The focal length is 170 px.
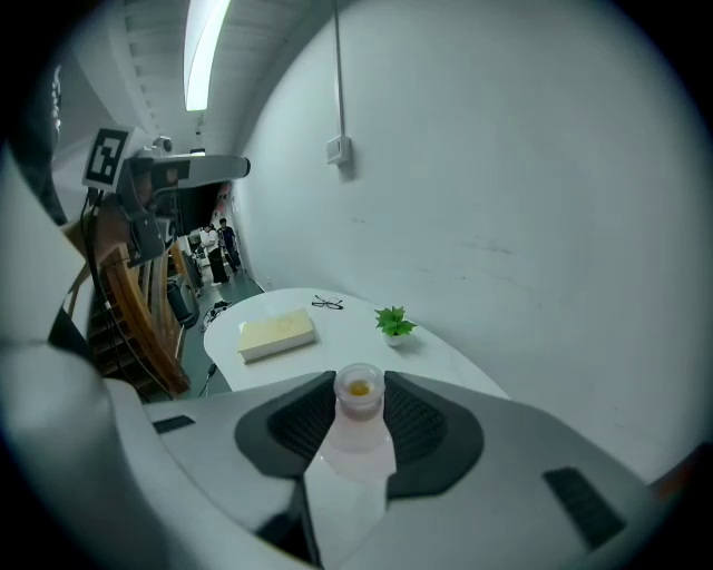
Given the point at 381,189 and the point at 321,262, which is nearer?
the point at 381,189

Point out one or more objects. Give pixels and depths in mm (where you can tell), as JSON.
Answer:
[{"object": "pale yellow book", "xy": [277, 334], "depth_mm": 442}, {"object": "small clear lidded container", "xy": [359, 428]}]

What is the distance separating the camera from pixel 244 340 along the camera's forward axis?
41.9 centimetres

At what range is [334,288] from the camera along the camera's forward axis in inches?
33.77

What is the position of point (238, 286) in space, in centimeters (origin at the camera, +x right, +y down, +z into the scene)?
(-257.7, -0.4, 321.2)

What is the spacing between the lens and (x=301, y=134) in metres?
0.663

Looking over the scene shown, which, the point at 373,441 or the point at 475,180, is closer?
the point at 373,441

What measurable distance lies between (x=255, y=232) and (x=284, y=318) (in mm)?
1873

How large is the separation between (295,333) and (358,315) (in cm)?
23.0

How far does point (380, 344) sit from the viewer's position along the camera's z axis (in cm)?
44.8

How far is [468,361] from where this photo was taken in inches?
13.65

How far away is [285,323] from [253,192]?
1824 millimetres

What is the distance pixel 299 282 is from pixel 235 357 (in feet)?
2.752

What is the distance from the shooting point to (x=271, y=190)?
1140 mm

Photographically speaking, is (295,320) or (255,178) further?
(255,178)

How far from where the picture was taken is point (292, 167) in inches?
32.02

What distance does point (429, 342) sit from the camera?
0.427 metres

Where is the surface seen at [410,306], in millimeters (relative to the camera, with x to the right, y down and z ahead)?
(174, 66, 536)
